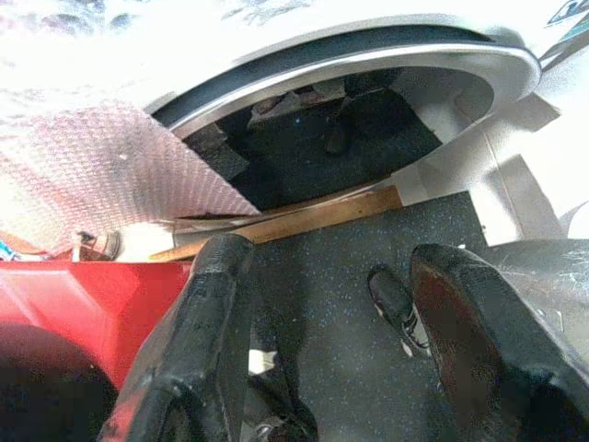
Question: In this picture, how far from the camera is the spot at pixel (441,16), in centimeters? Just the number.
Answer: 24.4

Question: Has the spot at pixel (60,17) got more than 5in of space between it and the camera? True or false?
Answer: true

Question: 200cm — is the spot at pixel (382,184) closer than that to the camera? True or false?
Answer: true

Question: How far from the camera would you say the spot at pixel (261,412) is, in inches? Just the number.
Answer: 25.0

